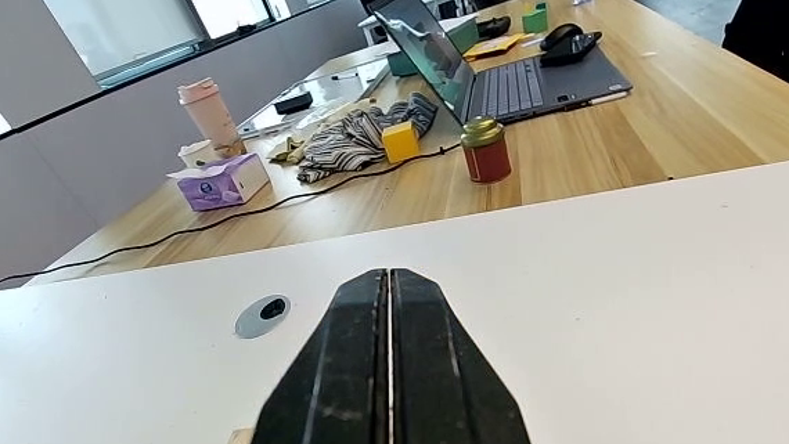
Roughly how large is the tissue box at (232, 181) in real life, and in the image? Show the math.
True span ≈ 15.1 cm
Edges: (183, 194), (266, 173)
Span in the image = √((266 - 183)² + (194 - 173)²) = 86 px
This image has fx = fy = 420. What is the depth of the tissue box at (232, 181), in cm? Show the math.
Distance = focal length × true span / span in the image = 420 × 15.1 / 86 = 73.7 cm
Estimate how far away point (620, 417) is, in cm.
22.3
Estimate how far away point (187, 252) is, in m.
0.63
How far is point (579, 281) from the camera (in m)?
0.31
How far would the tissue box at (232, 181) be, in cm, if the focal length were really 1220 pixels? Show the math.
Distance = focal length × true span / span in the image = 1220 × 15.1 / 86 = 214.2 cm
